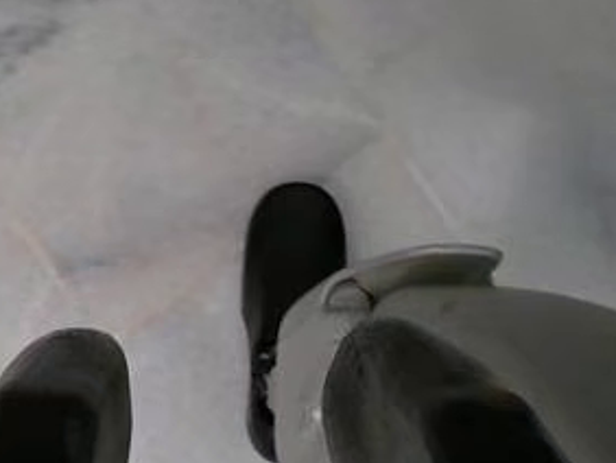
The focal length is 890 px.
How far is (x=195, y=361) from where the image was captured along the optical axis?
0.657 meters

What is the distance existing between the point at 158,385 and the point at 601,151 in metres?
0.358

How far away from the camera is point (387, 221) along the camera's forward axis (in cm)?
66.1

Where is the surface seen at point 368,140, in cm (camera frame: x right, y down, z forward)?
(4.1, -6.3, 65.9)

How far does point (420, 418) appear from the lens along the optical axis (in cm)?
7.8

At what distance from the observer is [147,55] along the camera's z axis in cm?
65.1

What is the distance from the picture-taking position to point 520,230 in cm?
66.6

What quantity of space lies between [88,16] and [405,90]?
0.771ft

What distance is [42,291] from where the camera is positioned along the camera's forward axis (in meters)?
0.651

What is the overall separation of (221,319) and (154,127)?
0.150m

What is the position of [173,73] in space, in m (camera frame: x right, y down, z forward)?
(-0.099, -0.115, 0.652)

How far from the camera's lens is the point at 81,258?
65.2cm

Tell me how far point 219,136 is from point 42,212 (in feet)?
0.472

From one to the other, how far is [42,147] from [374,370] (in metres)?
0.597

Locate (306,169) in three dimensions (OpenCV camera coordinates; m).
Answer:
(-0.002, -0.044, 0.658)

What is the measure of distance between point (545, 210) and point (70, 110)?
34.9 centimetres

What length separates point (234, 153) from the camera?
2.150 ft

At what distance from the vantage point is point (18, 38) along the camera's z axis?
64.7 cm

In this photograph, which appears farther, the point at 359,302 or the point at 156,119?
the point at 156,119
